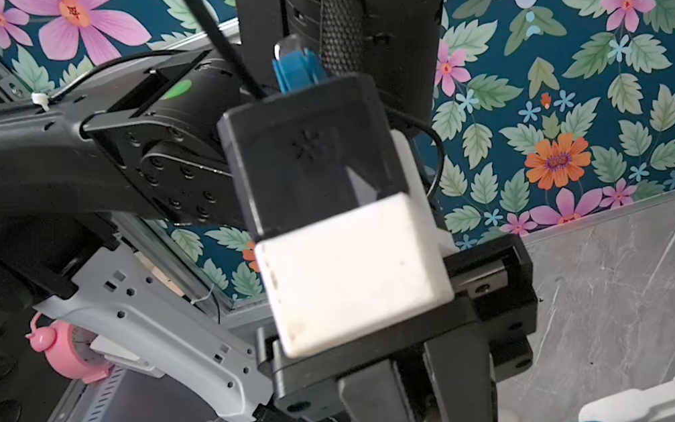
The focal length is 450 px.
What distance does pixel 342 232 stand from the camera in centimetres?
8.5

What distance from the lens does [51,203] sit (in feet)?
1.057

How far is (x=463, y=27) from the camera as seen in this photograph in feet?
1.898

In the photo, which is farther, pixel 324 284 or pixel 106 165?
pixel 106 165

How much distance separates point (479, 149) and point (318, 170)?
629 mm

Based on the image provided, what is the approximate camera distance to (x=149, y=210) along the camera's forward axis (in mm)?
283

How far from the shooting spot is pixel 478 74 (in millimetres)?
607

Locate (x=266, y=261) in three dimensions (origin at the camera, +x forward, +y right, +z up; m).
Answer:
(0.087, -0.011, -0.009)

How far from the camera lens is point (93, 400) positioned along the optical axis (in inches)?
36.28

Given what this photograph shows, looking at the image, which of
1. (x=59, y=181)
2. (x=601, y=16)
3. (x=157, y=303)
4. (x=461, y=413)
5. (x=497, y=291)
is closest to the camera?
(x=461, y=413)

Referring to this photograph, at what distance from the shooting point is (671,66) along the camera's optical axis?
0.544 metres

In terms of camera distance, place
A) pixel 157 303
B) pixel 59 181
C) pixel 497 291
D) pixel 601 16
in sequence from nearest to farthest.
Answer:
pixel 497 291, pixel 59 181, pixel 157 303, pixel 601 16

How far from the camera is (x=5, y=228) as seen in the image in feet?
1.288

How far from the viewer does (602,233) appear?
0.606 meters

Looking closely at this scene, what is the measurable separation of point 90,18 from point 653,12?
699mm

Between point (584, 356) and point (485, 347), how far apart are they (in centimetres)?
45.2

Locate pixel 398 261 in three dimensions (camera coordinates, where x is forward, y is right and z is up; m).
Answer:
(0.082, 0.012, -0.009)

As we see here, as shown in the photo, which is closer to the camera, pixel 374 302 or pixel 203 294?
pixel 374 302

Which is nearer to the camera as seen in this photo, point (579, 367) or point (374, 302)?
point (374, 302)

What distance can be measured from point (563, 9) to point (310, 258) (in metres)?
0.590

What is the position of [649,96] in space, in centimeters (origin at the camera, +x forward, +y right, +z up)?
(57.1, 44.2, 15.9)

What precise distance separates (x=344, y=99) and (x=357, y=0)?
3.92 inches

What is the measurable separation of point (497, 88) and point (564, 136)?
130mm
